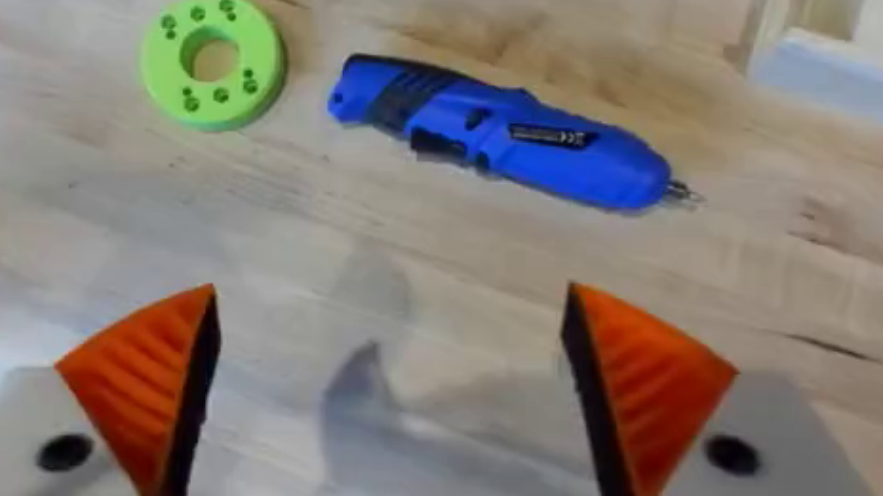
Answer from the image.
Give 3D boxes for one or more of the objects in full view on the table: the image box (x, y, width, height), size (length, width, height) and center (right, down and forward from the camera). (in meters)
blue electric screwdriver: [329, 55, 373, 156]; [0.214, 0.049, 0.045]; [0.040, -0.064, 0.425] m

